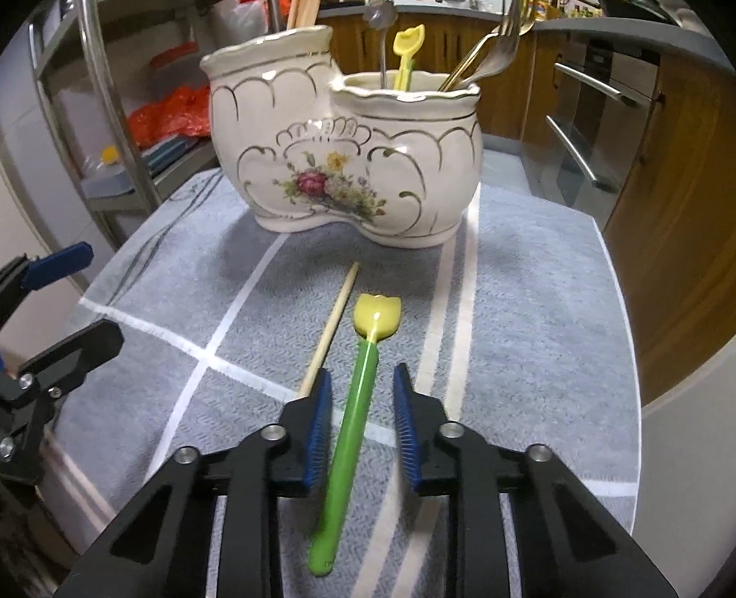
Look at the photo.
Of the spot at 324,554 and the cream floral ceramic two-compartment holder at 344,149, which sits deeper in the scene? cream floral ceramic two-compartment holder at 344,149
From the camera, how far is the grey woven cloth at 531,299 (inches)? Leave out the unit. 6.1
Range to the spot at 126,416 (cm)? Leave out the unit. 11.8
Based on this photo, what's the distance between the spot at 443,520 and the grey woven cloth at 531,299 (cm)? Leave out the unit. 12.6
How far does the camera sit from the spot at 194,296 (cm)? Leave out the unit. 17.1
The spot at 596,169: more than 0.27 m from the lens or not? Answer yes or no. yes
